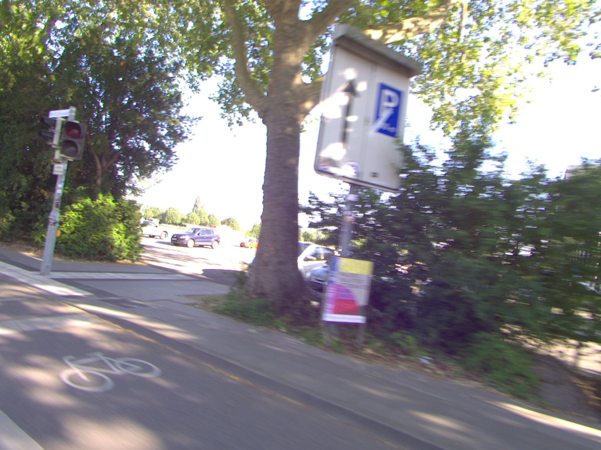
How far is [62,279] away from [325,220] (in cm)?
580

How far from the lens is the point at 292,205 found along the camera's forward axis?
6.65 m

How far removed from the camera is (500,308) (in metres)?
4.82

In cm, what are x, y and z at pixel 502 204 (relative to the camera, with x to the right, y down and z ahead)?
(245, -24, 438)

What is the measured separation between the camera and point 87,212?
462 inches

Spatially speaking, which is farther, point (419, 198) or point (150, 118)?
point (150, 118)

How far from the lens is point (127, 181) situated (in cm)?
1286

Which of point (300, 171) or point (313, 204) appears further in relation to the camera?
point (300, 171)

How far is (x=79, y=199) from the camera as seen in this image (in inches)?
482

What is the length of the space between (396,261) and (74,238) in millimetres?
10027

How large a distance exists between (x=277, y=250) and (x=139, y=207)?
26.8ft

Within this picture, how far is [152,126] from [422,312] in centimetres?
926

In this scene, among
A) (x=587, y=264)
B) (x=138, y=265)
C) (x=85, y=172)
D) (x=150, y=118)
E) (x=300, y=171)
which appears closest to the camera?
(x=587, y=264)

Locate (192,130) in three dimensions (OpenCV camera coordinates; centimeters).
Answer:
(-403, -343, 1427)

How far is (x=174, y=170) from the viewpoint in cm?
1256

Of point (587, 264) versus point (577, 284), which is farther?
point (577, 284)

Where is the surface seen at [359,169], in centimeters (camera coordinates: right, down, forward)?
(85, -77, 531)

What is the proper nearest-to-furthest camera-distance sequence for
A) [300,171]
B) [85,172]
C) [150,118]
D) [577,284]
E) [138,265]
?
[577,284]
[300,171]
[150,118]
[138,265]
[85,172]

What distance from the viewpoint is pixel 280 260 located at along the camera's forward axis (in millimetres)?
6488

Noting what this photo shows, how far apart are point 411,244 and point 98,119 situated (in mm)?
11999

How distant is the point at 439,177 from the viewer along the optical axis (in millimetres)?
5326

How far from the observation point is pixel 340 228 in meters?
6.68

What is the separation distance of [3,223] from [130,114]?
546 cm
